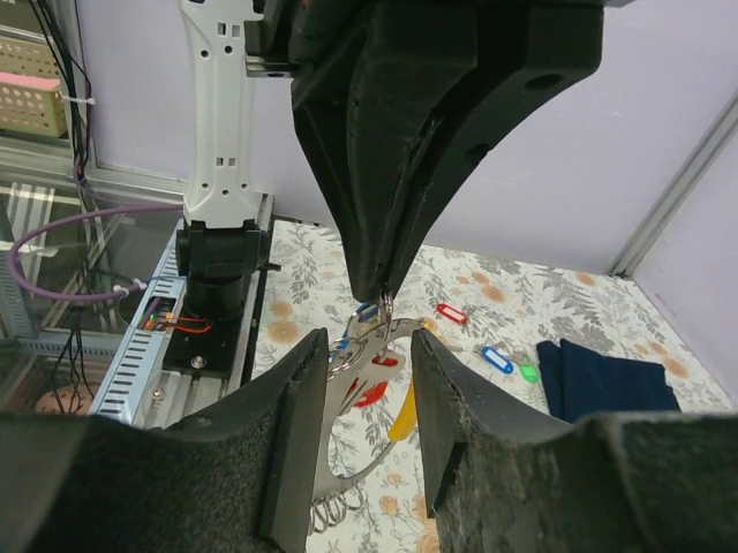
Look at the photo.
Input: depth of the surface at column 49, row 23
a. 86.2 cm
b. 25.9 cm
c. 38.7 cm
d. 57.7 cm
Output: d. 57.7 cm
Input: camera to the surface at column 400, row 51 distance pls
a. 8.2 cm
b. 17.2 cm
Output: a. 8.2 cm
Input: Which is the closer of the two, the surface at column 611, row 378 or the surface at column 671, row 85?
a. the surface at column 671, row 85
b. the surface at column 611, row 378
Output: b. the surface at column 611, row 378
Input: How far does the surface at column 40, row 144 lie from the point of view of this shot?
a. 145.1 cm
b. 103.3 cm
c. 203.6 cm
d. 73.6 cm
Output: d. 73.6 cm
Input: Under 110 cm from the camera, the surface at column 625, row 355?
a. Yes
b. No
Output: a. Yes
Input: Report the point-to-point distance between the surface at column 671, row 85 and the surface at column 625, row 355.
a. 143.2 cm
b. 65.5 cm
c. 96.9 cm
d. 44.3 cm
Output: d. 44.3 cm
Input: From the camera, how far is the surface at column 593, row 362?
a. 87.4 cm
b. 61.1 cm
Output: b. 61.1 cm
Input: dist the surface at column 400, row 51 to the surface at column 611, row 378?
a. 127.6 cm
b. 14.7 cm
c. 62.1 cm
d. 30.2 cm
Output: c. 62.1 cm
